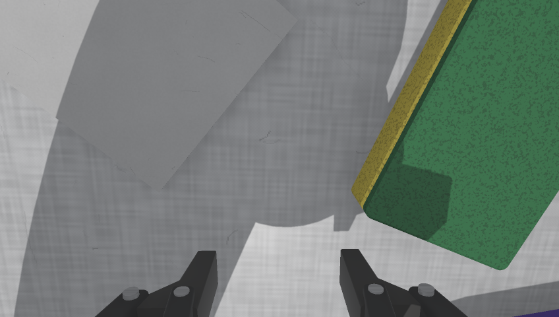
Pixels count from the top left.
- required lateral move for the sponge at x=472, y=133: Right
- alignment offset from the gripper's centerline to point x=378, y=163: 1.5 in right, 1.5 in up
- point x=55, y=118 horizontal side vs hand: Left
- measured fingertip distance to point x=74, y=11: 4.8 in
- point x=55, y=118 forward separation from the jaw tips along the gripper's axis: 0.8 in
